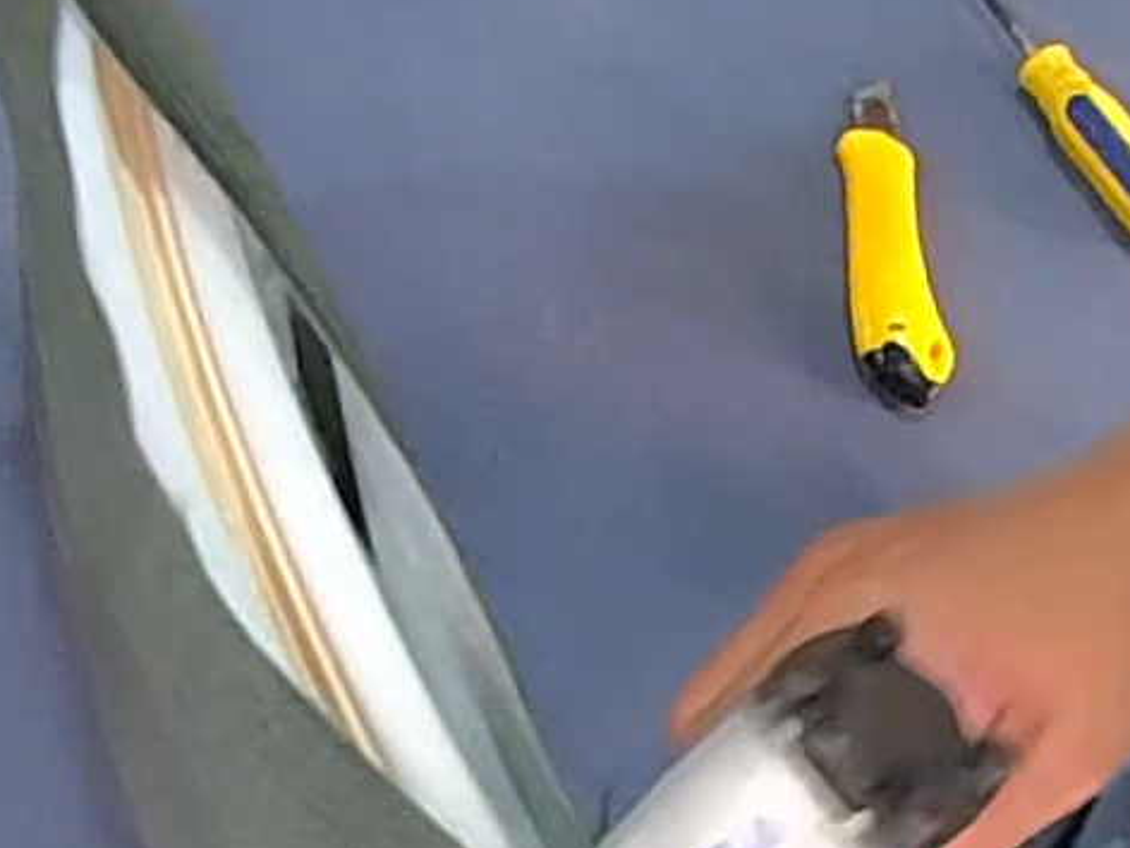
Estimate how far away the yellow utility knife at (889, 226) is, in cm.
65.6
